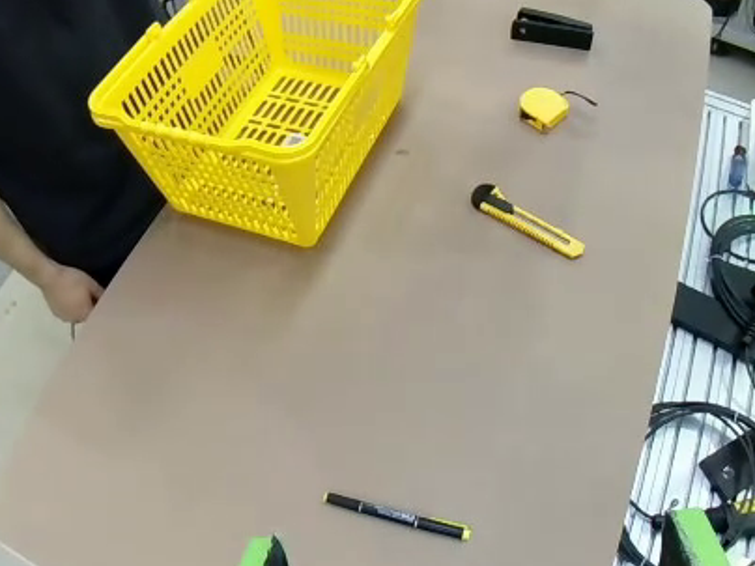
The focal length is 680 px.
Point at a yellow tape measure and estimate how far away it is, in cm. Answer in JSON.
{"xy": [544, 109], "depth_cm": 82.5}
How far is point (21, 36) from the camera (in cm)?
60.4
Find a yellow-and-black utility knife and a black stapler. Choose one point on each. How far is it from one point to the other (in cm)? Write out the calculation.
Yellow-and-black utility knife: pixel (526, 221), depth ≈ 74.7 cm
Black stapler: pixel (554, 28), depth ≈ 90.9 cm
Gap across the image ≈ 32.5 cm
Depth gap = 90.9 − 74.7 = 16.2 cm
Total distance = √(gap across the image² + depth gap²) = √(32.5² + 16.2²) = 36.3 cm
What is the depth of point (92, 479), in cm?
59.8
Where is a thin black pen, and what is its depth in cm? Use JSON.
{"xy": [398, 518], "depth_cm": 58.5}
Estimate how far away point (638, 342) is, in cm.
68.4
